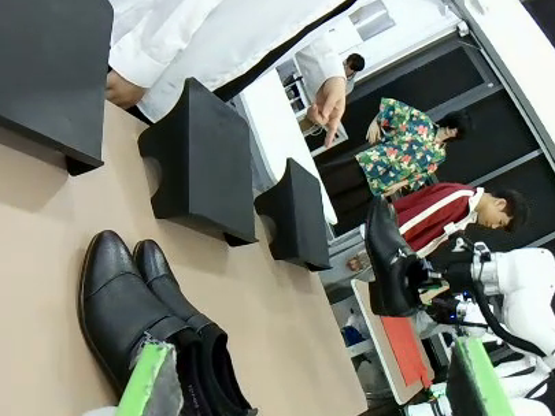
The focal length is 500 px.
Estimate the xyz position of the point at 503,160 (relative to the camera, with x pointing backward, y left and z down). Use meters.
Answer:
(-4.641, -2.270, -0.486)

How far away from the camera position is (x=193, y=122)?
78.3 centimetres

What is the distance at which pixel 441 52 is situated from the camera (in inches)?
204.85

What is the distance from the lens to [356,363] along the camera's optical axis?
7.327ft

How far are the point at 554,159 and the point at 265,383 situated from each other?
4516 millimetres

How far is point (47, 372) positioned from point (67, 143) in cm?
24.5

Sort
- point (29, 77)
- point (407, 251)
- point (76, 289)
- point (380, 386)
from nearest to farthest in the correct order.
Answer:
point (29, 77) < point (76, 289) < point (407, 251) < point (380, 386)

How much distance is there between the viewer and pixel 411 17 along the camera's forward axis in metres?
5.042

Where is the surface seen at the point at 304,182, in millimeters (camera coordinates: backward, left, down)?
(-1232, -67, -63)

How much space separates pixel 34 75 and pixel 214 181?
1.222 ft

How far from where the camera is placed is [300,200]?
118.0 cm

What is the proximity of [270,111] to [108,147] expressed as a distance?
104.9cm

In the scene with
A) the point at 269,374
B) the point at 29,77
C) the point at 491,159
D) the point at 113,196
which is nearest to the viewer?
the point at 29,77

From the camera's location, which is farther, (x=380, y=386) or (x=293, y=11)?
(x=380, y=386)

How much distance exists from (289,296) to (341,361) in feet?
0.816

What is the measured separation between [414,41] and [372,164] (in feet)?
8.104

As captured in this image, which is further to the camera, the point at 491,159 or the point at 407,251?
the point at 491,159

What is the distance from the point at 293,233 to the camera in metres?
1.115

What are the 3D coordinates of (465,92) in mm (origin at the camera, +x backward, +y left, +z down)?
(-4981, -2000, -1256)

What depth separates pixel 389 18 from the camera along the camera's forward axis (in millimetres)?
5143

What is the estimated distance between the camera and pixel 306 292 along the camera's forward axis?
47.14 inches

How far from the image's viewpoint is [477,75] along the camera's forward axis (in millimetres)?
4952

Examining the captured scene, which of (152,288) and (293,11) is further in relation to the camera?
(293,11)
